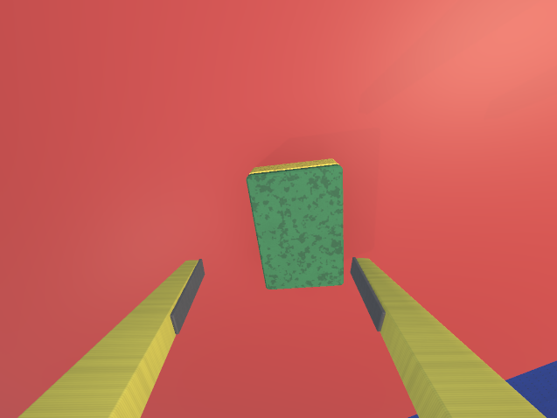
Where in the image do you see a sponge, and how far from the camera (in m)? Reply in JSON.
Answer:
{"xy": [299, 223], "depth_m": 0.136}

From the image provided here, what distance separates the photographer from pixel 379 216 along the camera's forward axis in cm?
15.9

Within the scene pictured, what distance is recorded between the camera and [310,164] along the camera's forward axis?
0.435 feet

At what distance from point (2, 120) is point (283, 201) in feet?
0.650

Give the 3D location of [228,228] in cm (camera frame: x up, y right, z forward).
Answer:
(-1.6, -3.9, 16.9)

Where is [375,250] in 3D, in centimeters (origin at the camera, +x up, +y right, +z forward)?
(-3.3, 7.7, 17.1)

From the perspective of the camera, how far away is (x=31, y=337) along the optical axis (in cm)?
23.2

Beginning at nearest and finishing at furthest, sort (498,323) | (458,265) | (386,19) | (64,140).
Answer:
(386,19) < (64,140) < (458,265) < (498,323)

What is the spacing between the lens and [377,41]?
0.119 metres

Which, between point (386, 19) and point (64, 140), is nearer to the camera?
point (386, 19)

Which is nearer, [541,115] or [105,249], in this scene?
[541,115]

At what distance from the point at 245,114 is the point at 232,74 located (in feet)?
0.074

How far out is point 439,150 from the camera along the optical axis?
0.140m

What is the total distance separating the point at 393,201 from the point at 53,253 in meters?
0.282

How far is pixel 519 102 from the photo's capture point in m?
0.128

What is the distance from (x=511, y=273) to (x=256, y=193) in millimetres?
214

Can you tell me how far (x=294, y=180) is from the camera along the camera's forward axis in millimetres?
126

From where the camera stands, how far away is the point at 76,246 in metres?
0.183
